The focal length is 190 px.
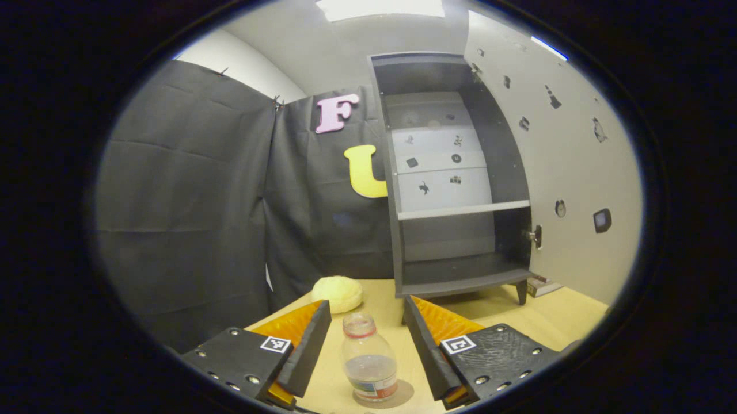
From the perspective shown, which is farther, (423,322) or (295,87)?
(295,87)

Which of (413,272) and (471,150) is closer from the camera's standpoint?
(413,272)

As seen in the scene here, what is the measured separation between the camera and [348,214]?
2.993 ft

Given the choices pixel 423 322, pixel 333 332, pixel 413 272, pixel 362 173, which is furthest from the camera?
pixel 362 173

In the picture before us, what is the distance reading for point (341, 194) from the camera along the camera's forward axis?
3.040 ft

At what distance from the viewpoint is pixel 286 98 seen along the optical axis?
5.721 ft

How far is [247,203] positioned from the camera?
34.74 inches

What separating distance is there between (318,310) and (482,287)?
0.421 meters

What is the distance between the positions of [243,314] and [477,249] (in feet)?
3.874

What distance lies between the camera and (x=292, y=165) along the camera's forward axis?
0.999 m

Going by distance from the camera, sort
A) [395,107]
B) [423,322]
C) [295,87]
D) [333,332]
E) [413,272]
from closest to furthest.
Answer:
[423,322] < [333,332] < [413,272] < [395,107] < [295,87]

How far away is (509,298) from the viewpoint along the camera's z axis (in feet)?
1.329

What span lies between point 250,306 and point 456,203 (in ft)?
3.836

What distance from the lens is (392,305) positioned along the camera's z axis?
22.16 inches

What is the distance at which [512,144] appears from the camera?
37.9cm

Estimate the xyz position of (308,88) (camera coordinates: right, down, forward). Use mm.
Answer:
(-920, -2121, 2155)

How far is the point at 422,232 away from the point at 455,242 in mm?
140

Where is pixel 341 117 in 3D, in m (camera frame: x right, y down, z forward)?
(-0.163, -0.650, 1.014)

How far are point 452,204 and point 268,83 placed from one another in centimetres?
225.7

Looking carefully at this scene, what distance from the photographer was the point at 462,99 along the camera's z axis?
25.20 inches

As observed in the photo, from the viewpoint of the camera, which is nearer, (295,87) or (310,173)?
(310,173)

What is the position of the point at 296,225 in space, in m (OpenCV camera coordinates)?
(-0.398, 0.102, 0.965)

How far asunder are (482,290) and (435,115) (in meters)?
0.841
